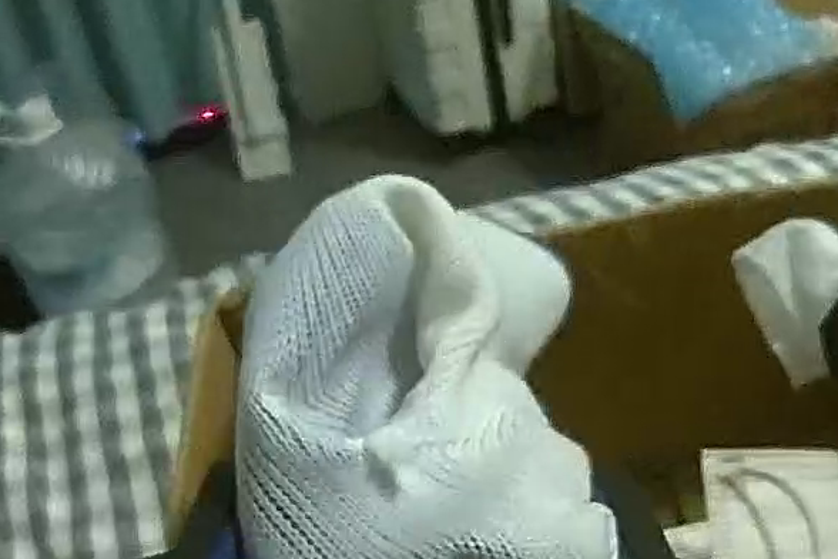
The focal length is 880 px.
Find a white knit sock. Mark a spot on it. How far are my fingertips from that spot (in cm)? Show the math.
Where the fingertips would meet: pixel (405, 497), depth ≈ 13.1 cm
White knit sock: pixel (415, 451), depth ≈ 9.8 cm
Ahead = object depth − fingertip depth = 9.8 − 13.1 = -3.3 cm
Right of the fingertips ≈ 0.1 cm
Down from the fingertips ≈ -1.4 cm
Straight-line distance = √(ahead² + right² + down²) = √((-3.3)² + 0.1² + (-1.4)²) = 3.6 cm
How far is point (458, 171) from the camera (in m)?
1.752
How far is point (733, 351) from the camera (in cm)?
23.4
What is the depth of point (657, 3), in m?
1.375
